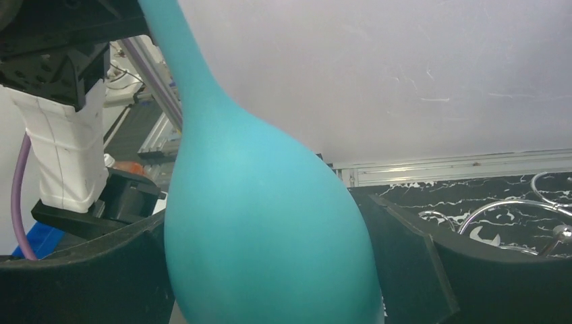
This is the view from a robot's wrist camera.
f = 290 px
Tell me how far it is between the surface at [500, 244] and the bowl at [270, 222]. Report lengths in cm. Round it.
Just about 60 centimetres.
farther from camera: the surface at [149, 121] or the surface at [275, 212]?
That's the surface at [149, 121].
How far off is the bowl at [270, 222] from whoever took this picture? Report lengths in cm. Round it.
8 centimetres from the camera.
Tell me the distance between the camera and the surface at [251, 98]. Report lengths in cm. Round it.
Around 66 centimetres.
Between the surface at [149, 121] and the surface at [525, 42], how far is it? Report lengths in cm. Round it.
113 centimetres or so.
